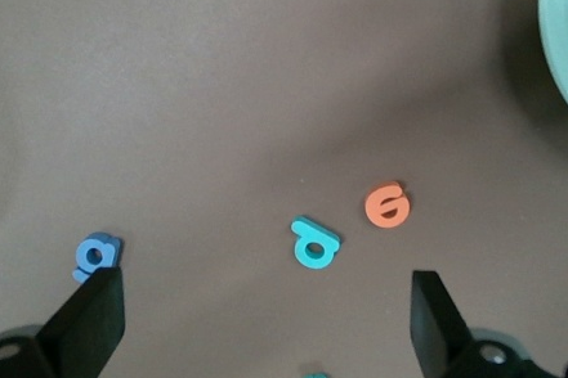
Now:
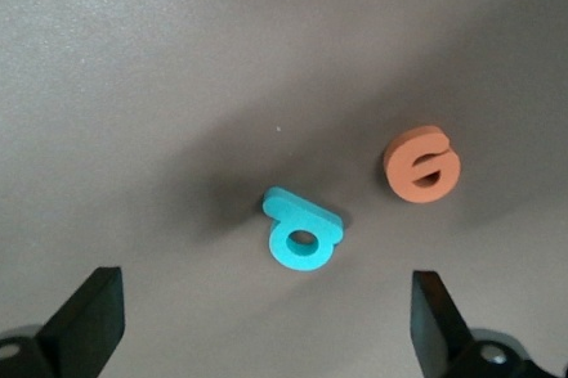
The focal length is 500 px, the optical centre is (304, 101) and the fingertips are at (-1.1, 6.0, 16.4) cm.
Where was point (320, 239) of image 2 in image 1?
[325, 249]
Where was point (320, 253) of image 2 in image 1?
[325, 257]
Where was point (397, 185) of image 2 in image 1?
[372, 216]
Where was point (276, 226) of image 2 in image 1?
[299, 239]
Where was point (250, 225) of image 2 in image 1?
[283, 238]
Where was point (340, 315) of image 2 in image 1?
[339, 300]
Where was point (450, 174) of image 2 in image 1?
[403, 210]
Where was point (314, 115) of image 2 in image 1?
[322, 173]
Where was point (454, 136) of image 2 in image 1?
[404, 188]
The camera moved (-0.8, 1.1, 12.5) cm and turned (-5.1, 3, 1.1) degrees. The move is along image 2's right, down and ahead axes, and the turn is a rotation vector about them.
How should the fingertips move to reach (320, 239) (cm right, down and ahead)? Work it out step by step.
In image 1: (325, 249)
Lens distortion: small
Without the rotation = (325, 249) rotated by (5.1, -3, -1.1) degrees = (301, 201)
Disparity in y = 201 - 239 = -38 px
Pixels from centre = 201 - 101 = 100 px
Depth = (focal length · move down - pixels from centre · move ahead) / disparity = (500 · 1.1 - 100 · 12.5) / (-38) = (550 - 1250) / (-38) = -700 / (-38) = 18.4 cm
Right of the camera = (x - centre x) · depth / focal length = (320 - 304) · 18.4 / 500 = 0.6 cm
Down from the camera = (y - centre y) · depth / focal length = (239 - 101) · 18.4 / 500 = 5.1 cm
Offset = (right, down, depth) - fingertips = (0.6, 5.1, 18.4) - (-1.1, 6.0, 16.4) = (1.7, -0.9, 2.0) cm
Would closing now pinch that exact spot? no
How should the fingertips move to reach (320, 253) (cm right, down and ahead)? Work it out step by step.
In image 1: (325, 257)
Lens distortion: small
Without the rotation = (325, 257) rotated by (5.1, -3, -1.1) degrees = (301, 209)
Disparity in y = 209 - 253 = -44 px
Pixels from centre = 209 - 101 = 108 px
Depth = (focal length · move down - pixels from centre · move ahead) / disparity = (500 · 1.1 - 108 · 12.5) / (-44) = (550 - 1350) / (-44) = -800 / (-44) = 18.2 cm
Right of the camera = (x - centre x) · depth / focal length = (320 - 304) · 18.2 / 500 = 0.6 cm
Down from the camera = (y - centre y) · depth / focal length = (253 - 101) · 18.2 / 500 = 5.5 cm
Offset = (right, down, depth) - fingertips = (0.6, 5.5, 18.2) - (-1.1, 6.0, 16.4) = (1.7, -0.5, 1.8) cm
Would closing now pinch that exact spot? no
